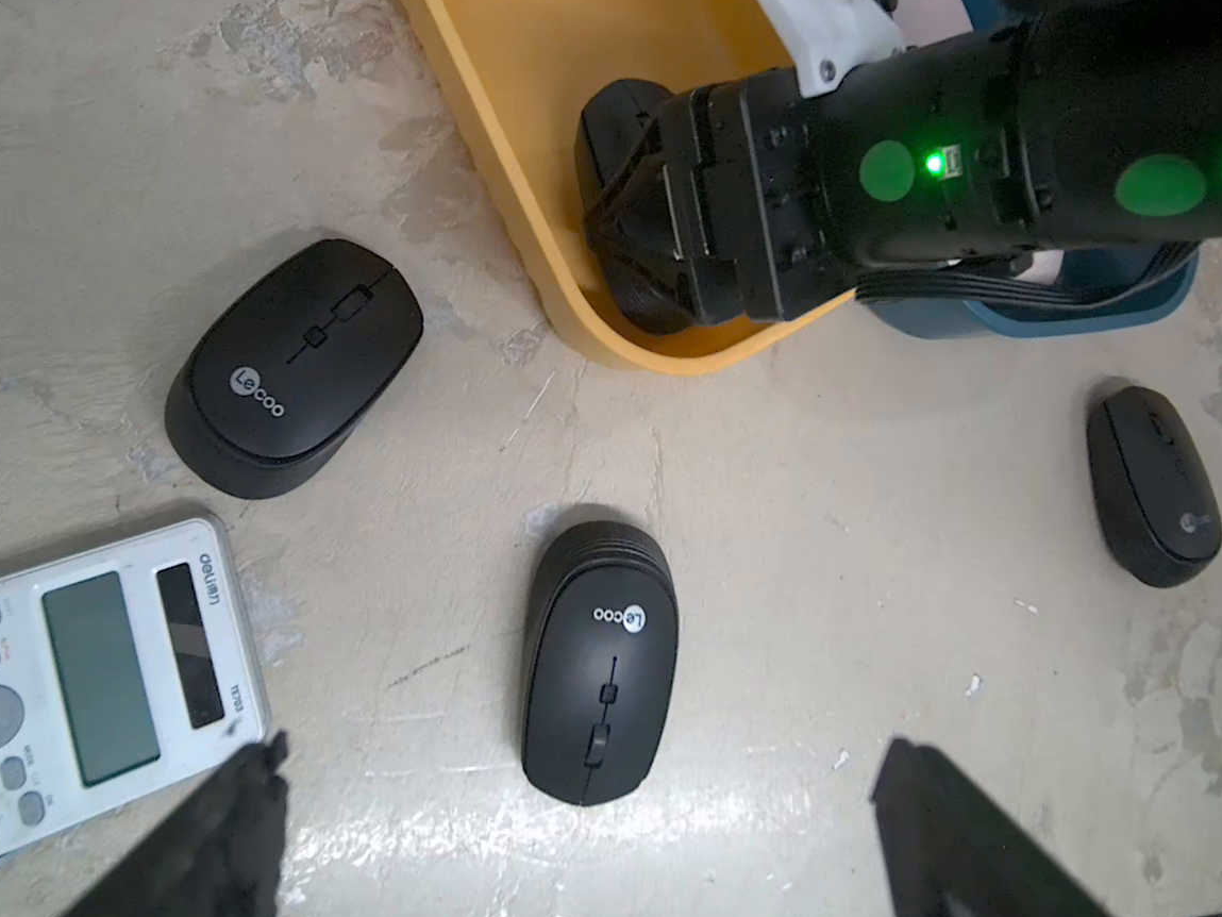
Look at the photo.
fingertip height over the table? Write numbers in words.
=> Nineteen centimetres
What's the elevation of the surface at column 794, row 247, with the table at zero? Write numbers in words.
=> Twelve centimetres
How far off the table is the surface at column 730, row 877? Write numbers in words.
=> Zero centimetres
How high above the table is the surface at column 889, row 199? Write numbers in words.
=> Fifteen centimetres
